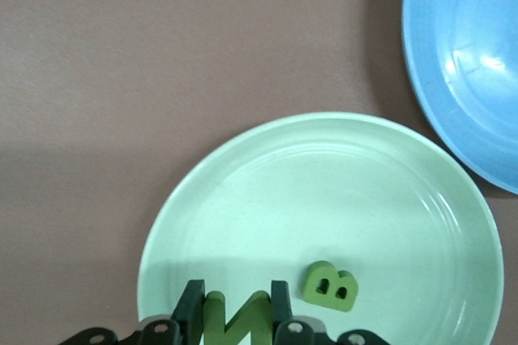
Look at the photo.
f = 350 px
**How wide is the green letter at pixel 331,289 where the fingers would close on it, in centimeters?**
Approx. 3.1 cm.

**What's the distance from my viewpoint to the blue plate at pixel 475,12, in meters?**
Approx. 0.192 m.

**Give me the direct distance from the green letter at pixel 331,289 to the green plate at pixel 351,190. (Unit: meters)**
Approx. 0.058 m.

